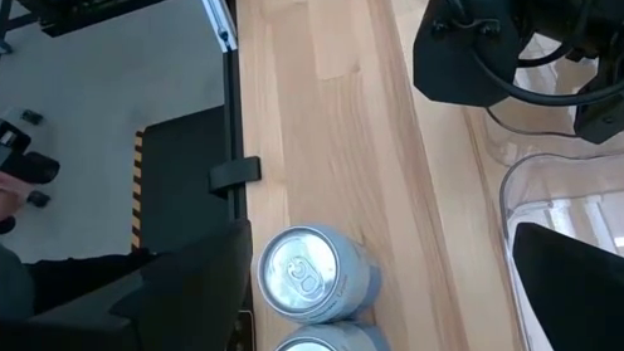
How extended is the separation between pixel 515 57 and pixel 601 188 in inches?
7.42

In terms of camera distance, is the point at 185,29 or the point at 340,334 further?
the point at 185,29

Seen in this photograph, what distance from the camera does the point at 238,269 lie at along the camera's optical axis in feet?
0.32

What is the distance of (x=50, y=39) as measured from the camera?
6.609 feet

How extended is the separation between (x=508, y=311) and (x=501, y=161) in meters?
0.13

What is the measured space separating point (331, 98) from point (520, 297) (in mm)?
255

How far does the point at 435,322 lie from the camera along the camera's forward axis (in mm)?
333

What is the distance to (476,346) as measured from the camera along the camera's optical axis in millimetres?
318

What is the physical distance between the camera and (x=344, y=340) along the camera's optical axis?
24.9 centimetres

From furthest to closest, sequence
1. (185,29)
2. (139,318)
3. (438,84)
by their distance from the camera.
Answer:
(185,29) → (438,84) → (139,318)

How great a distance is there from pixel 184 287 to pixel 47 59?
2325 mm

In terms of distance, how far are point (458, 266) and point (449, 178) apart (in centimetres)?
7.8

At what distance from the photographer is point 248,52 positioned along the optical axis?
478 millimetres

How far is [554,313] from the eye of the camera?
0.280 feet

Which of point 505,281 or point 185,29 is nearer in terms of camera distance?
point 505,281

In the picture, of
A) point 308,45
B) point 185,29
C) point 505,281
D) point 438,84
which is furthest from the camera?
point 185,29

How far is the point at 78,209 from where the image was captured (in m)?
1.65

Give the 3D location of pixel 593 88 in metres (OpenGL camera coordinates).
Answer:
(0.182, 0.056, -0.245)

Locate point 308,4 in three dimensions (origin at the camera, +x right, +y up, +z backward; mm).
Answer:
(-3, 200, -470)

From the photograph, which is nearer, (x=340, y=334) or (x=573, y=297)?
(x=573, y=297)

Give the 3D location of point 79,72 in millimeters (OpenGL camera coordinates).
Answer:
(-1030, 462, -1879)

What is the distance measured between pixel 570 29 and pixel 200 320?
0.26 metres

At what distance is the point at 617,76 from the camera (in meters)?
0.23
